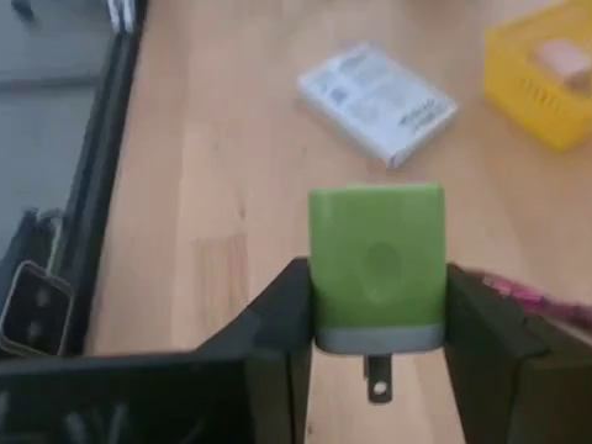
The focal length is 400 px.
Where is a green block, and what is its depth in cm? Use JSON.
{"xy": [376, 267], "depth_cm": 8.0}
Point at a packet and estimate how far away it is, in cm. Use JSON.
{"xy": [375, 101], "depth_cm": 32.6}
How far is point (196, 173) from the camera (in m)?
0.299
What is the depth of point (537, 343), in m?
0.067
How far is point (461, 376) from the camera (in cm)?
8.4
